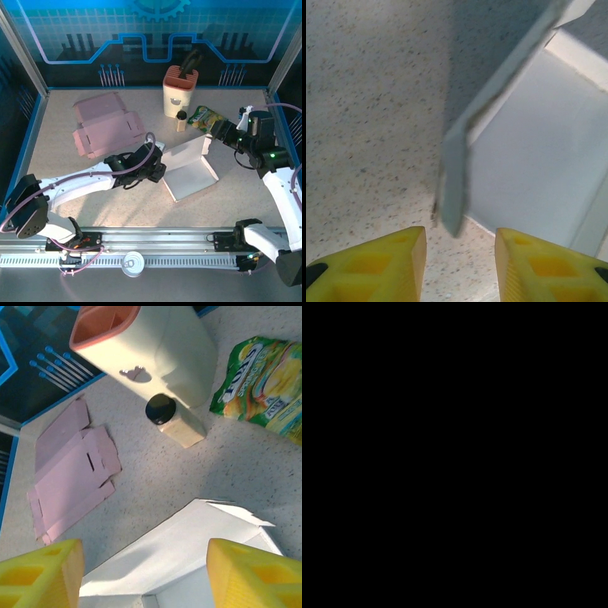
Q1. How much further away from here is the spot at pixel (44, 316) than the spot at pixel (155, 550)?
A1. ~27.3 cm

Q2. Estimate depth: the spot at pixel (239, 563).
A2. ~7.0 cm

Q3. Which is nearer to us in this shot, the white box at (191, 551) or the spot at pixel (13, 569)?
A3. The spot at pixel (13, 569)

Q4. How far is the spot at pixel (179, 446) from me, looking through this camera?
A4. ~42.6 cm

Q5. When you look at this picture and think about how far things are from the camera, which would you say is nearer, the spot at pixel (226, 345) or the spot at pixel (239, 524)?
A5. The spot at pixel (239, 524)

